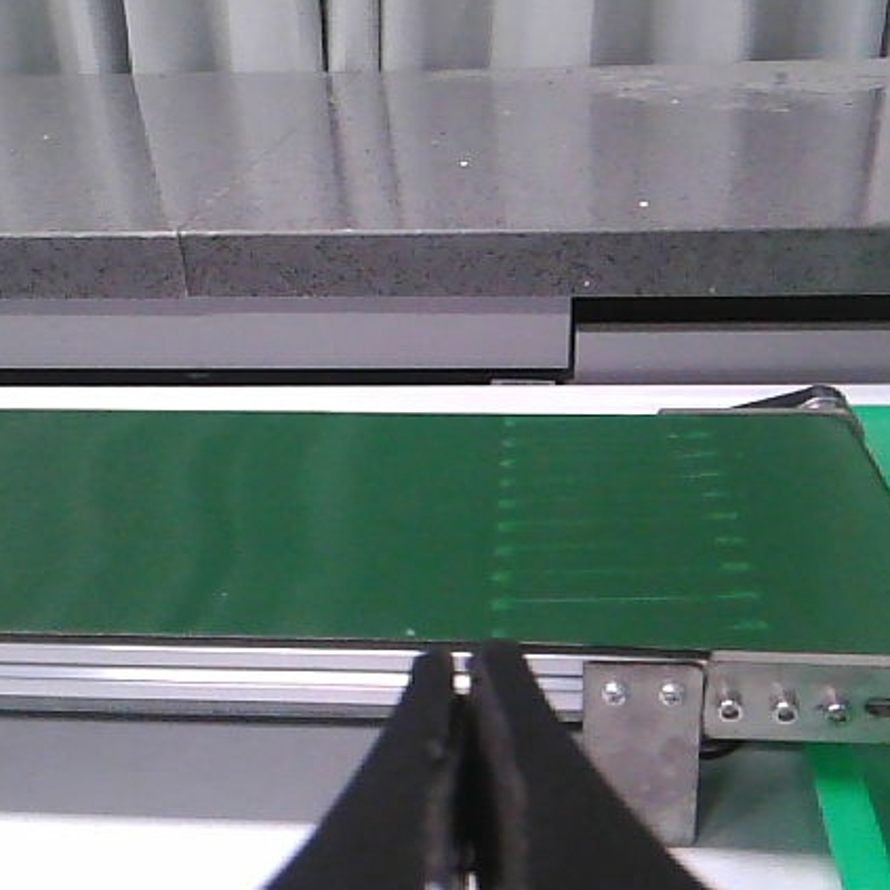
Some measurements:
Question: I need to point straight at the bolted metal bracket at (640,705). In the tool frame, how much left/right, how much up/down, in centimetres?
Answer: right by 4.7 / down by 10.0

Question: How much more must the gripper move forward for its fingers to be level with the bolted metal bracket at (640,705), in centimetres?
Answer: 15.0

